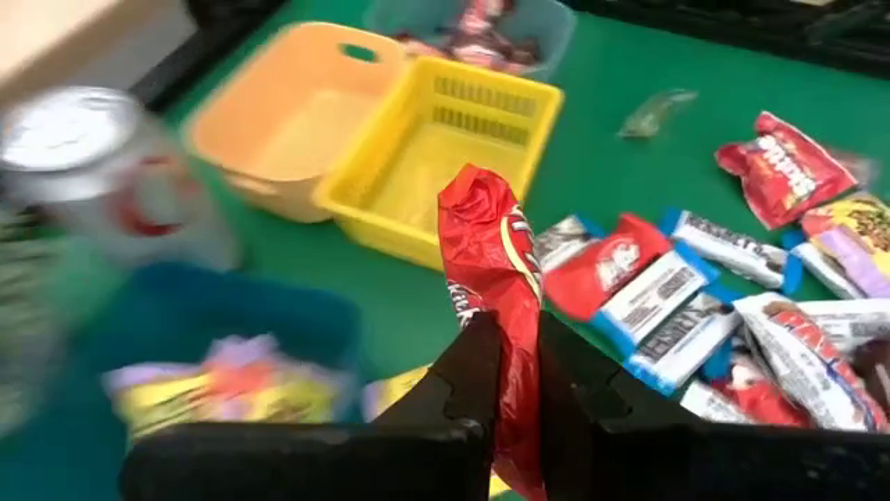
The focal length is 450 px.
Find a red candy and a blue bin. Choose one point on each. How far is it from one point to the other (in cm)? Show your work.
Red candy: pixel (793, 176), depth ≈ 32.0 cm
Blue bin: pixel (543, 20), depth ≈ 38.1 cm
Offset across the image ≈ 22.0 cm
Depth offset = 38.1 - 32.0 = 6.1 cm
Total distance = sqrt(offset across the image^2 + depth offset^2) = sqrt(22.0^2 + 6.1^2) = 22.8 cm
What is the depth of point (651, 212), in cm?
32.9
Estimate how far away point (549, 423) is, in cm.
7.5
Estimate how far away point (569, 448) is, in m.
0.065
